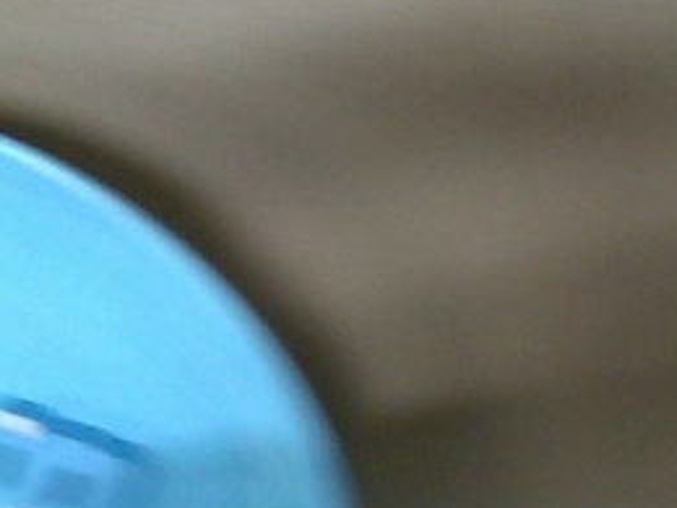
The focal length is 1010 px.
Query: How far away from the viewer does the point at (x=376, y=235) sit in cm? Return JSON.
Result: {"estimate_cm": 20.5}
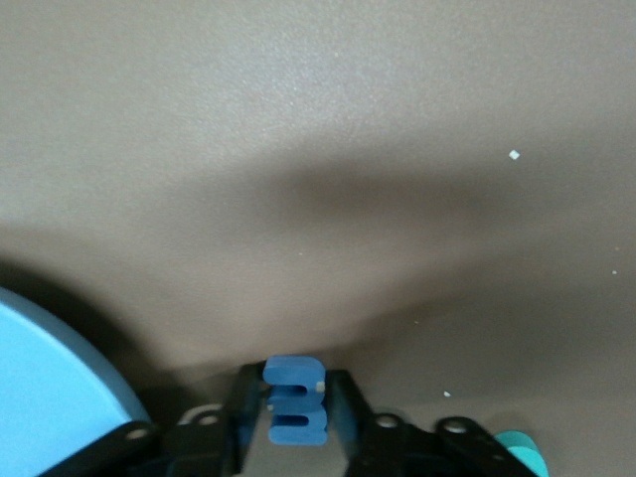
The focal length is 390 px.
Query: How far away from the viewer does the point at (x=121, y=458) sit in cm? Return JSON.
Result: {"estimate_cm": 9.8}
